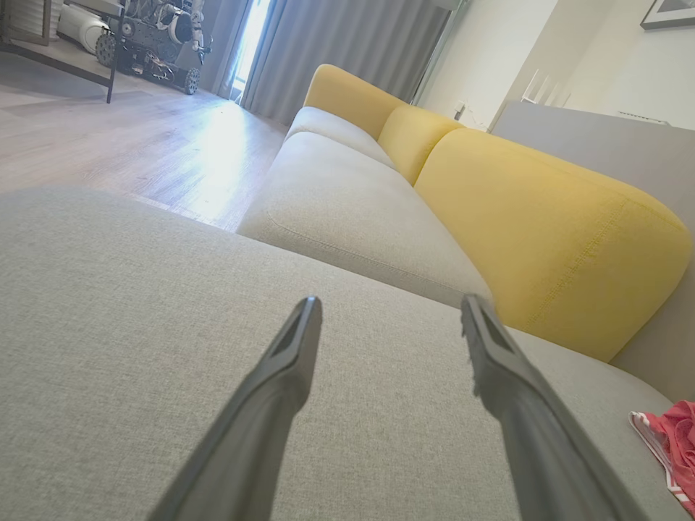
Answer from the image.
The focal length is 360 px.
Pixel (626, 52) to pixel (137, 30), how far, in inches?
121.5 in

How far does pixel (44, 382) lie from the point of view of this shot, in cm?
21.1 cm

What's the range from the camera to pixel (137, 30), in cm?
269.0 cm

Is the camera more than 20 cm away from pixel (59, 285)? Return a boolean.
True

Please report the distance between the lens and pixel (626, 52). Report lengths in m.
1.417 m

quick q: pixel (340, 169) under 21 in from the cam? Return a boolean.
False

